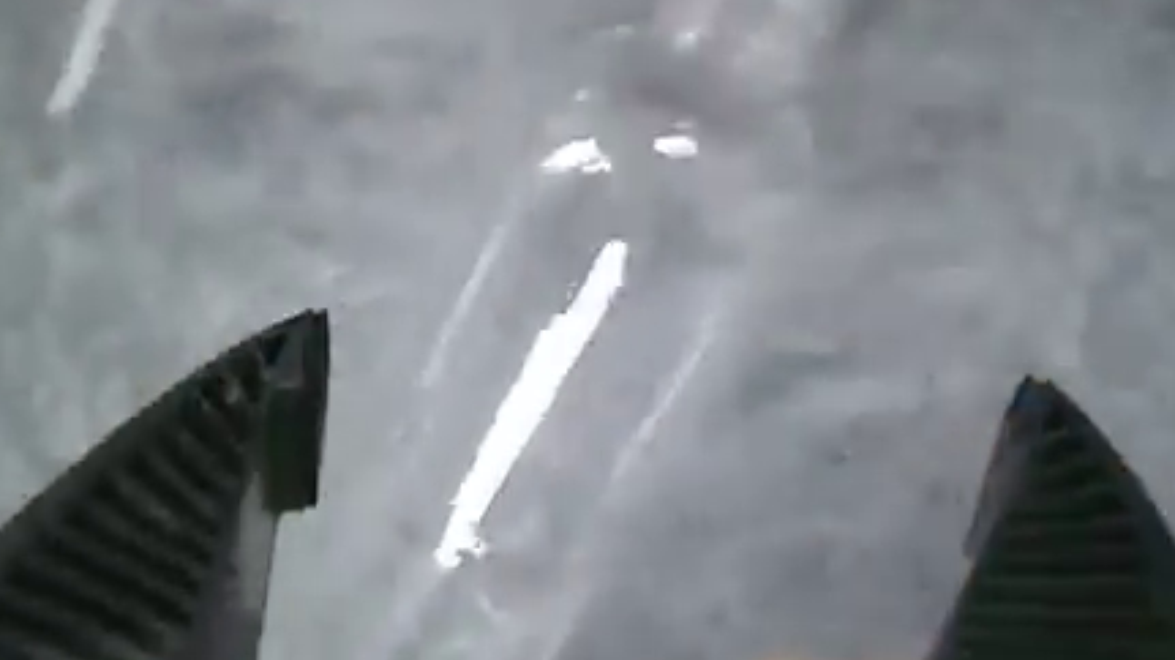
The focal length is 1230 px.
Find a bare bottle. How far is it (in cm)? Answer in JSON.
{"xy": [573, 293], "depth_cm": 17.9}
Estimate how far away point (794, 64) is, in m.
0.167
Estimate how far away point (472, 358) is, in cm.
18.3
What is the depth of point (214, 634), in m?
0.095
